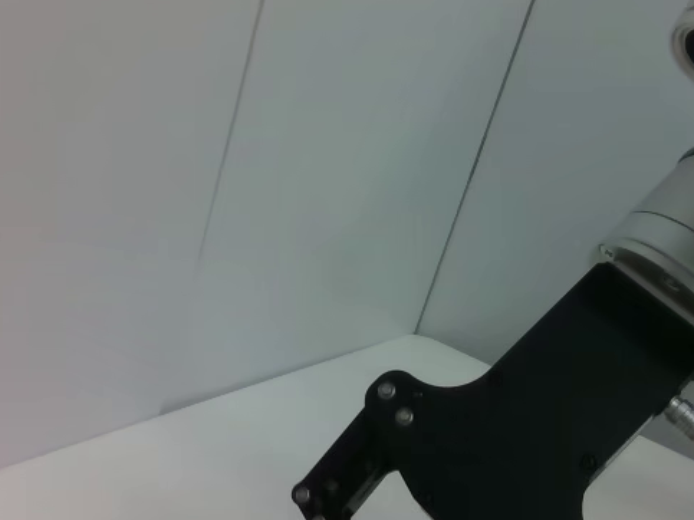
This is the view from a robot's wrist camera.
Query: Check: point (329, 72) nearer than 39 cm to camera? Return a boolean.
Result: False
Query: Which is the more faraway one, point (576, 335) or point (418, 367)?
Result: My answer is point (418, 367).
Query: At what distance from the camera does point (2, 230) appear?
Result: 41.2 cm, roughly.
Query: Would you say point (513, 105) or point (510, 454) is farther from the camera?
Result: Point (513, 105) is further away.
Query: Point (272, 424) closer than 90 cm to the lens? Return a boolean.
Result: True
Query: Find the real distance, not the image one, between point (513, 105) and point (272, 424).
Result: 42.7 cm
Query: Find the distance between point (418, 367) and point (329, 72).
Result: ~33.3 cm
